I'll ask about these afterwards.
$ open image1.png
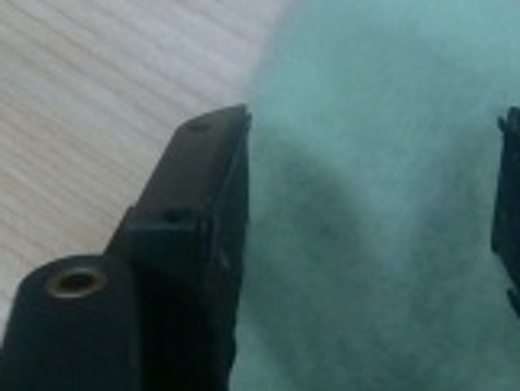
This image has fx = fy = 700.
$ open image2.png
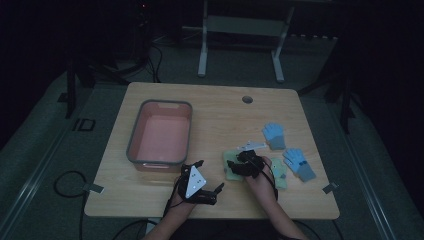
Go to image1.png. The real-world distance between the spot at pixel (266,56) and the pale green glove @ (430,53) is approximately 3.5 cm.
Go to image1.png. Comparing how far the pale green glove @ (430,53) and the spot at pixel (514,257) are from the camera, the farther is the pale green glove @ (430,53).
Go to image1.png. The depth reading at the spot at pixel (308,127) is 12.0 cm.
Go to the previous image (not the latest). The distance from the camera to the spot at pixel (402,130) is 11.5 cm.
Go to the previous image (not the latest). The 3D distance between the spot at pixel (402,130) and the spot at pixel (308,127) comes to 1.6 cm.
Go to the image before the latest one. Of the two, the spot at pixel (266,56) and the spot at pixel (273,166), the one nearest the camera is the spot at pixel (273,166).
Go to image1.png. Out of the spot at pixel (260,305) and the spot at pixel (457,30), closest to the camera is the spot at pixel (260,305).
